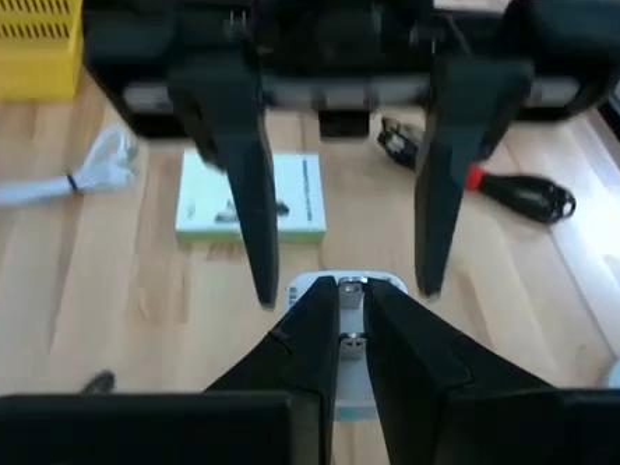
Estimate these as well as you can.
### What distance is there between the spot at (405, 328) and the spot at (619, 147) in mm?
~523 millimetres

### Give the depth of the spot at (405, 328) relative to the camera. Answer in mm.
About 79 millimetres from the camera.

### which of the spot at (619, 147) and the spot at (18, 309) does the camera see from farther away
the spot at (619, 147)

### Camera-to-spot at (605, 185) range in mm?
Roughly 445 millimetres.

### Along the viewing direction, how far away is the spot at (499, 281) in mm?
The depth is 367 millimetres.

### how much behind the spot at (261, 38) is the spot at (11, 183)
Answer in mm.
Close to 209 millimetres.

